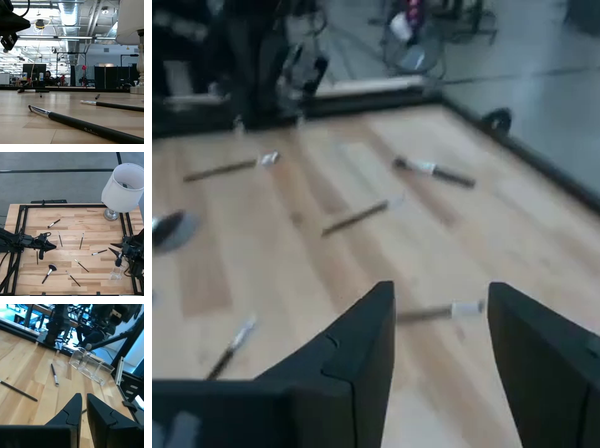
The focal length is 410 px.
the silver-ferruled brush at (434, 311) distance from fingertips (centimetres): 32
